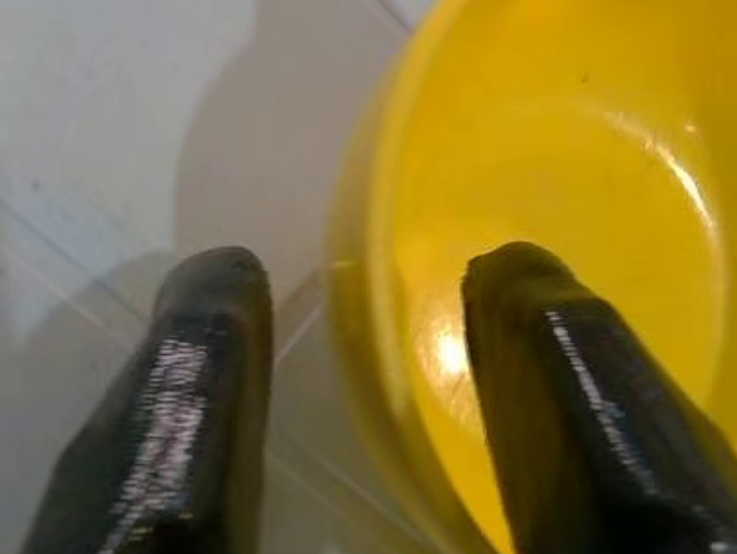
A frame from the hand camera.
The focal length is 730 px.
- Can you tell how far the bowl at pixel (626,184) is from the camera? I need it in centimetres. Round it.
- 16 centimeters.
- Can you tell how far pixel (680,266) is from the camera? I need it in centimetres. Round it.
- 17 centimeters.
- Can you tell how far pixel (42,240) is from the camera? I need it in centimetres. Round it.
- 11 centimeters.
- Can you tell how far pixel (206,11) is from the camera? I need it in centimetres. Round it.
- 14 centimeters.
- Can you tell how far pixel (703,421) is from the camera? I need it in centimetres. Round it.
- 7 centimeters.
